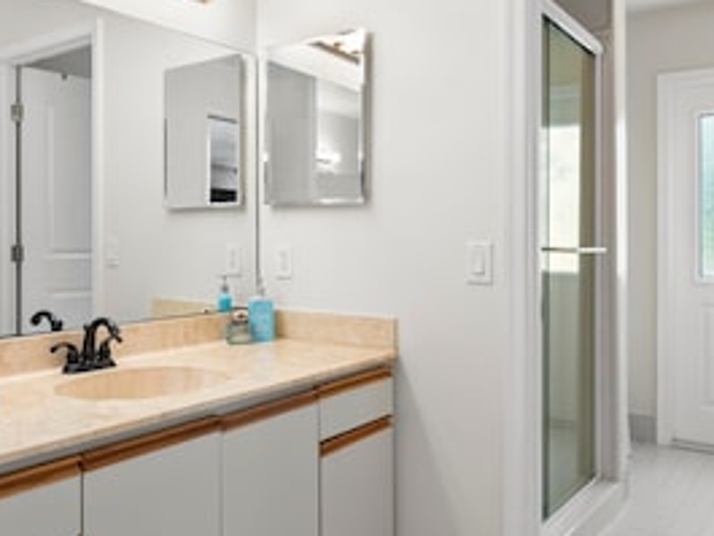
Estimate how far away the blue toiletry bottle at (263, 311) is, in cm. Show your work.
Edges: (259, 287), (264, 342)
Actual size ≈ 18.7 cm
Size in pixels = √((264 − 259)² + (342 − 287)²) = 55 px
Focal length ≈ 740 px
Distance from the camera = focal length × actual size / size in pixels = 740 × 18.7 / 55 = 251.6 cm
